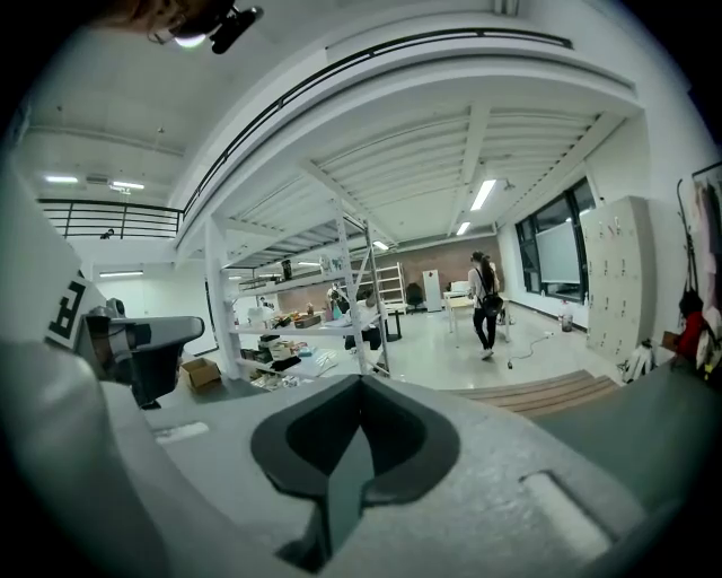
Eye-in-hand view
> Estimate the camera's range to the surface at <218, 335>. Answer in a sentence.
The camera sees the surface at <218, 335> at a depth of 191.7 centimeters.
